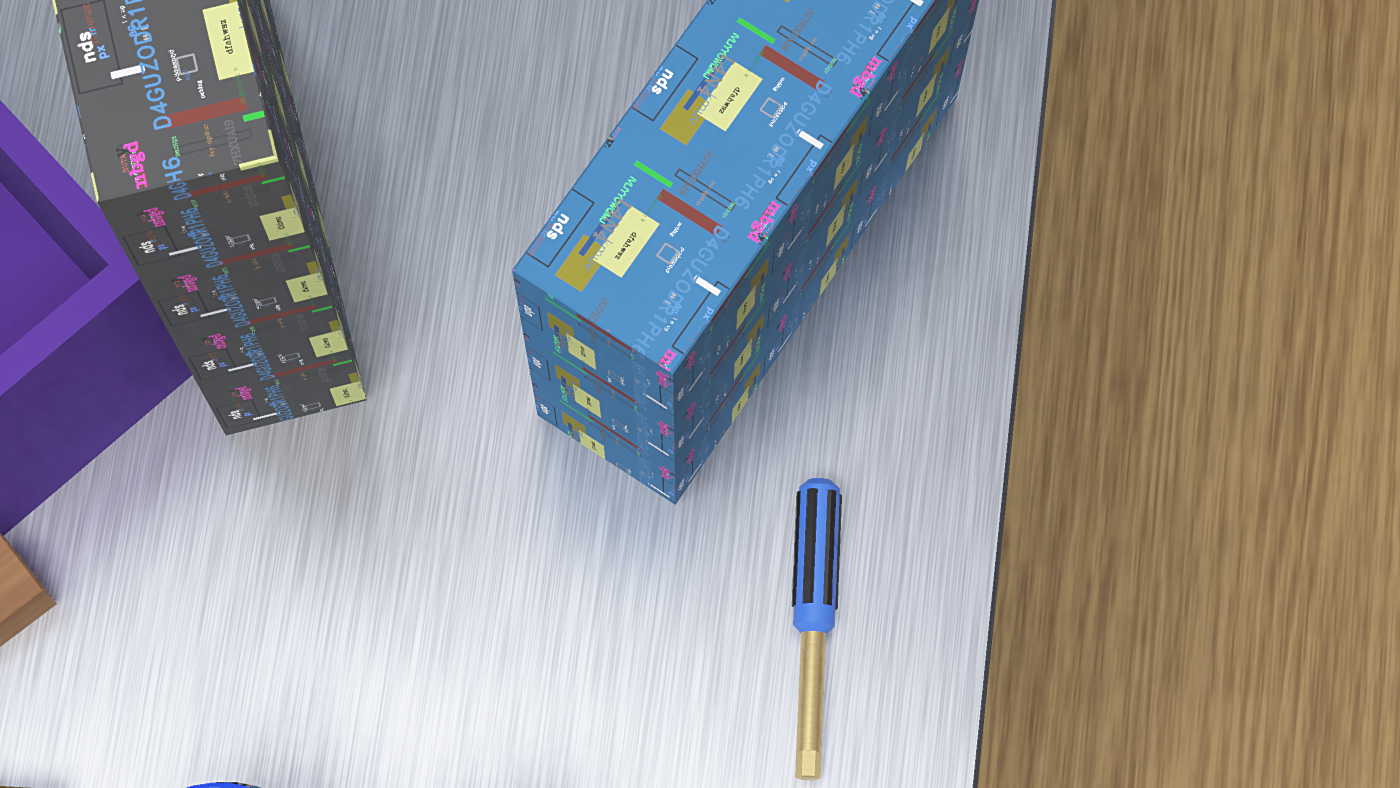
**depth of the box seen at [725, 216]
Tell me briefly.**
Roughly 102 centimetres.

**Are the camera and the screwdriver seen at [814, 609] less than 180 centimetres apart?**
yes

**Please compute the straight-line distance between the box seen at [725, 216] and the spot at pixel [697, 311]. Tell me briefly.**
3 centimetres or so.

**If I'm looking through this camera, how far away is the spot at pixel [240, 311]? Tell me briefly.**
Approximately 105 centimetres.

**I'd like the distance from the camera to the spot at pixel [522, 716]. Tell me briefly.**
116 centimetres.

**Camera-to-spot at pixel [697, 311] range? Answer in a sentence.**
The depth is 101 centimetres.

